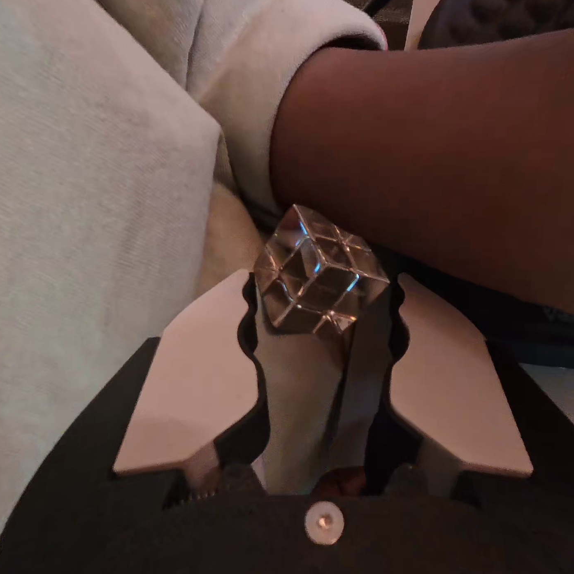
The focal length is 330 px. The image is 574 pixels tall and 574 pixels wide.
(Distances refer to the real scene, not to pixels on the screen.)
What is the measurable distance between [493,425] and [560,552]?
0.022 meters

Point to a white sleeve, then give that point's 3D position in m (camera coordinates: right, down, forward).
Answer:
[262, 28], at (-0.008, -0.097, 0.128)

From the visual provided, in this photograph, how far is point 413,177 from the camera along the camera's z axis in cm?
8.4

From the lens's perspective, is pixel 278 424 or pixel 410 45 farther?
pixel 410 45

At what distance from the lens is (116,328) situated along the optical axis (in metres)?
0.113

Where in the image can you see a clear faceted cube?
[314, 275]

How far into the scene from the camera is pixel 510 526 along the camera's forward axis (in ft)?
0.158

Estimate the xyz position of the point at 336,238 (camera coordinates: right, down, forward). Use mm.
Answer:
(19, -17, 115)

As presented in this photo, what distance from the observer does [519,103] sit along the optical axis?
0.064 metres

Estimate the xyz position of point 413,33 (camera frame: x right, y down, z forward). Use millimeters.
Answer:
(68, -132, 169)

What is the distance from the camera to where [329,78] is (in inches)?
4.29

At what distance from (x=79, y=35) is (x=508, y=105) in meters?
0.111

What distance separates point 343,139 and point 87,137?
0.238ft

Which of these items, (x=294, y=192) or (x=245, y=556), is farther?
(x=294, y=192)

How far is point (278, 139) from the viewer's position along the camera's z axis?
12.4cm

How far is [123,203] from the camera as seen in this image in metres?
0.108

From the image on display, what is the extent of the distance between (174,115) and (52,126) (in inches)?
1.41

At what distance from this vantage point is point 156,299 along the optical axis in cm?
12.0

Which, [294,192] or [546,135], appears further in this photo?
[294,192]
